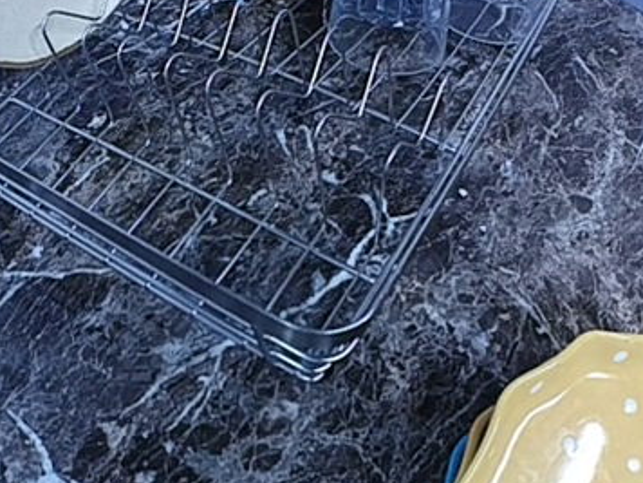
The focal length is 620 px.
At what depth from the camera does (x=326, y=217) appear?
0.369 m

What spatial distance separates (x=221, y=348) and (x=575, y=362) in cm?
17.7

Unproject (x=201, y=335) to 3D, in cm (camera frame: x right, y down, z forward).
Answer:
(-6.4, 5.0, 32.2)

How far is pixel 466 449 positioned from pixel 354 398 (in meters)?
0.074

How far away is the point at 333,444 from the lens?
294 mm

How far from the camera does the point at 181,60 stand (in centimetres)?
44.3

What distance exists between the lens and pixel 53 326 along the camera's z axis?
1.043 feet

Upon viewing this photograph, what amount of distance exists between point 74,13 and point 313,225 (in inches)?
7.89

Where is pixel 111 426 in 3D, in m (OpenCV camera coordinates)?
(-0.106, 0.092, 0.290)

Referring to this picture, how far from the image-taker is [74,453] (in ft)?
0.920

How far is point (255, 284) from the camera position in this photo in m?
0.341

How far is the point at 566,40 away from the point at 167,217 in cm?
36.8

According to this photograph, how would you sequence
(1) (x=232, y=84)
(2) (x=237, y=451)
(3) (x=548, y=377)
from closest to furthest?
(3) (x=548, y=377) < (2) (x=237, y=451) < (1) (x=232, y=84)

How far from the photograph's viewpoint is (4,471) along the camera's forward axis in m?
0.271

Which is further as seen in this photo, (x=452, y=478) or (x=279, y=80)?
(x=279, y=80)

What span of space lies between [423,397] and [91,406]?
0.172 metres

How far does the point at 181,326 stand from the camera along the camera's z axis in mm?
324

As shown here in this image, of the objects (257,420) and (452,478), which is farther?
(257,420)

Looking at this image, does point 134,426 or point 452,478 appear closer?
point 452,478

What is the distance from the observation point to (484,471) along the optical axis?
0.229 m

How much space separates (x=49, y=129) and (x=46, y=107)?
24 mm

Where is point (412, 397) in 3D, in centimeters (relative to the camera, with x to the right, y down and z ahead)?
(4.8, 7.9, 31.1)

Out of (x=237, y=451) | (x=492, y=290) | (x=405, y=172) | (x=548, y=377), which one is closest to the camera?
(x=548, y=377)
